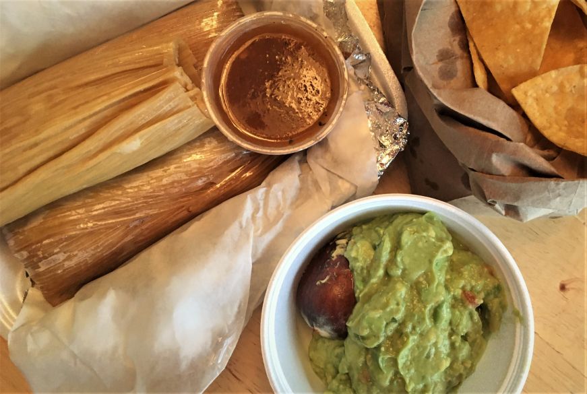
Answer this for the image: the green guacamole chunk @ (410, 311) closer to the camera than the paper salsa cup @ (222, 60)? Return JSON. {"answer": true}
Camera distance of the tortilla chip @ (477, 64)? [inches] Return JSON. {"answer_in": 9}
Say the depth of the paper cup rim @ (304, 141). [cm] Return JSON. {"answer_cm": 26}
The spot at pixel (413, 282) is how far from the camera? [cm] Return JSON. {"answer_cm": 23}
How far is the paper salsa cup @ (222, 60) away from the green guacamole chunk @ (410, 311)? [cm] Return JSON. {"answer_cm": 14}
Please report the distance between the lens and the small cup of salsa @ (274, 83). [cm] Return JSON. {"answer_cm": 28}
